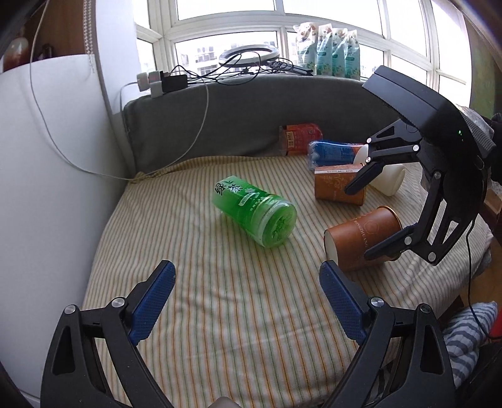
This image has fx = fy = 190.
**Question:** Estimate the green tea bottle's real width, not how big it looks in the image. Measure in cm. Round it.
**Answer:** 5 cm

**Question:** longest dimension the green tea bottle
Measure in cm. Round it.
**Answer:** 13 cm

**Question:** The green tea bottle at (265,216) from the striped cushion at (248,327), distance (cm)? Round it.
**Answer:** 12 cm

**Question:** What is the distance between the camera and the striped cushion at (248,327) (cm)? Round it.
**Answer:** 17 cm

